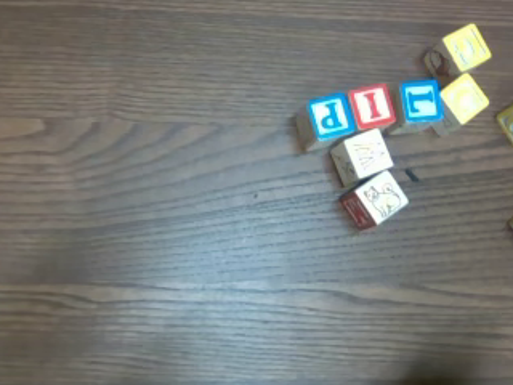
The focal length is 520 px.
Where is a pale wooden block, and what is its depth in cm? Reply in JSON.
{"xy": [377, 198], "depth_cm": 37.5}
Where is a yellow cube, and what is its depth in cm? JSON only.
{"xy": [459, 53], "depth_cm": 38.9}
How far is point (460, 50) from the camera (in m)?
0.389
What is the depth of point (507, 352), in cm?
41.0
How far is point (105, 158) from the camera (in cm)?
38.8
